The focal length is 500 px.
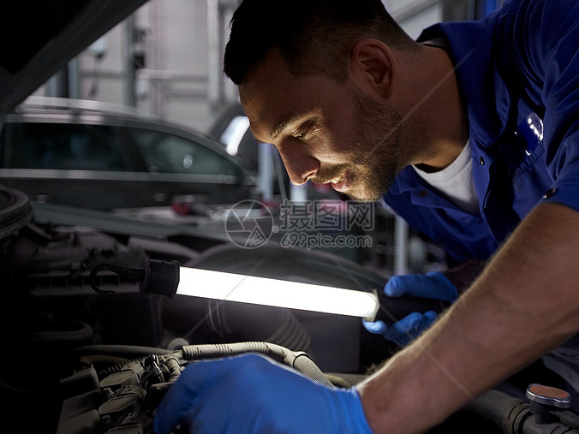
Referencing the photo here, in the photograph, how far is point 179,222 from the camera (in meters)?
2.82

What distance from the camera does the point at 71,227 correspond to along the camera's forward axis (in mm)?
2036

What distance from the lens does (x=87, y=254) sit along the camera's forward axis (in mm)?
1433

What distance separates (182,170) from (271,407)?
4391 mm

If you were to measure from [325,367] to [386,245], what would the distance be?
2.95 meters

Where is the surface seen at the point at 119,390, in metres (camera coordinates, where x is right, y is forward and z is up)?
(-0.29, 0.86, -0.30)

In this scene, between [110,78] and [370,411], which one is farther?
[110,78]

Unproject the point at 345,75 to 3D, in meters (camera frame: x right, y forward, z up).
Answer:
(0.12, 1.11, 0.31)

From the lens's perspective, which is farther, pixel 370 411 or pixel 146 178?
pixel 146 178

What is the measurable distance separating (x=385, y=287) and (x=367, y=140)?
382mm

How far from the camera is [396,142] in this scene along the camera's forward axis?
4.16ft

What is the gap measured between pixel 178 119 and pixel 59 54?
24.4 ft

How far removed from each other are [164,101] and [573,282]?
8.42m

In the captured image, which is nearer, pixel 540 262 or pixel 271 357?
pixel 540 262

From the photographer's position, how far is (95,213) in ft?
7.26

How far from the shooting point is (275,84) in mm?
1083

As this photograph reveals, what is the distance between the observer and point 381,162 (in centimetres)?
127

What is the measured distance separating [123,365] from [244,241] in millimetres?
1080

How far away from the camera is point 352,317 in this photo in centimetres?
129

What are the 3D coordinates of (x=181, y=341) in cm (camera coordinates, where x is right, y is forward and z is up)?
(-23, 107, -27)

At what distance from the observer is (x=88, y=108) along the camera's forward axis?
4.43 m

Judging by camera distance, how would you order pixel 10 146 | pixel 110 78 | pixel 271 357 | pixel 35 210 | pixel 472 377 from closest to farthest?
1. pixel 472 377
2. pixel 271 357
3. pixel 35 210
4. pixel 10 146
5. pixel 110 78

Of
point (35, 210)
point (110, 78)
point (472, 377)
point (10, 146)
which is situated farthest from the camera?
point (110, 78)
